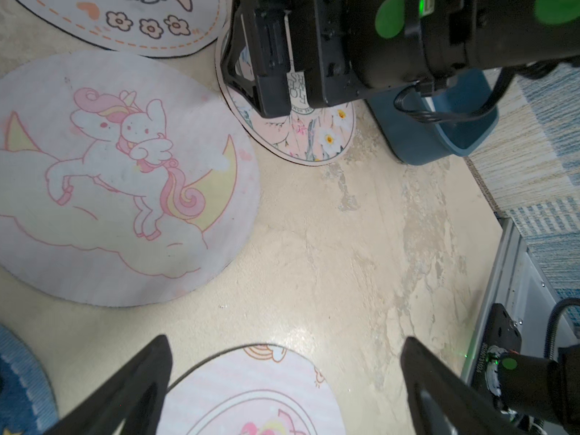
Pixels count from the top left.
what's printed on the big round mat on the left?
it has a pink-maned unicorn with a bunny on its back, along with a yellow crescent moon and clouds.
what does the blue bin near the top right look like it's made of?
it looks like it's made of plastic.
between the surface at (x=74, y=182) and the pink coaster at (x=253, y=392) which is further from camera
pink coaster at (x=253, y=392)
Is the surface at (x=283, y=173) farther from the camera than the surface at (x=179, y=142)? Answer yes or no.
Yes.
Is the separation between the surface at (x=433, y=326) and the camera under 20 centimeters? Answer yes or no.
No.
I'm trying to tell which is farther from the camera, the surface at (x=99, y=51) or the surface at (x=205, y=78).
surface at (x=205, y=78)
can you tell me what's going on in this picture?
a black robot arm reaches over a beige, marbled-looking tabletop with several round cartoon-printed mats on it, with a blue bin near the top right and another robot part at the lower right.
